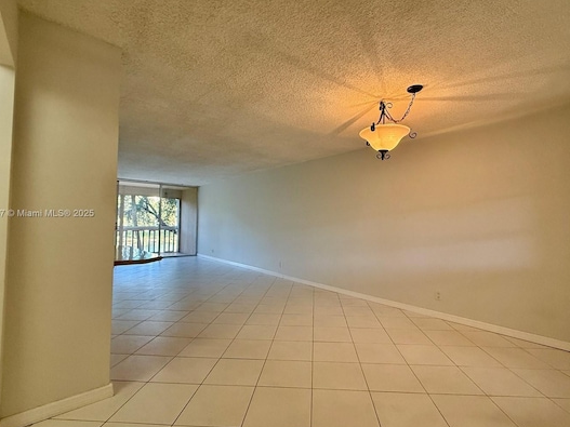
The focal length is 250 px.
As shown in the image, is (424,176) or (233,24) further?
(424,176)

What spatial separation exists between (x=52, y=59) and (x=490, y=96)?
349cm

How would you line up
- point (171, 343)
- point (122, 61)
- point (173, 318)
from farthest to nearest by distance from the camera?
point (173, 318) → point (171, 343) → point (122, 61)

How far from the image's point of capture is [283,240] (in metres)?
5.69

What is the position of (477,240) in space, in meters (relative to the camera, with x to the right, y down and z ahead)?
(2.38, 0.33, 2.95)

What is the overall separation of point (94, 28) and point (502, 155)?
3932 mm

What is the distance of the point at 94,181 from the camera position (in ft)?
5.77

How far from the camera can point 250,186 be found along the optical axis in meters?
6.72

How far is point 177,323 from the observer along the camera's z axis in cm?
313

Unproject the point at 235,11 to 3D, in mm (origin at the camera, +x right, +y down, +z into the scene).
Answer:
(-278, -1180, 1514)

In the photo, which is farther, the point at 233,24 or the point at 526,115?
the point at 526,115

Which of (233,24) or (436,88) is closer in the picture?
(233,24)

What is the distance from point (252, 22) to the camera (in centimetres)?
159

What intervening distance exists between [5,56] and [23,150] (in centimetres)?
48

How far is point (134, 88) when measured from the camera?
2.50m

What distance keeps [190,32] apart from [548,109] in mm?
3472

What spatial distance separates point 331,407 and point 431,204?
280 centimetres

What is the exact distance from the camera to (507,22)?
146 centimetres

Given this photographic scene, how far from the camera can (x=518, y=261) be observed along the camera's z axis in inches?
104

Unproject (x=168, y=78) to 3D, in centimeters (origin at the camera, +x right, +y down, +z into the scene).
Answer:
(-100, -118, 230)

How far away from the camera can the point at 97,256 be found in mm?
1765

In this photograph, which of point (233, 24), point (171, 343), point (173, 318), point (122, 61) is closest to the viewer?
point (233, 24)

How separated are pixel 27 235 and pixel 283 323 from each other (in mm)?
2443
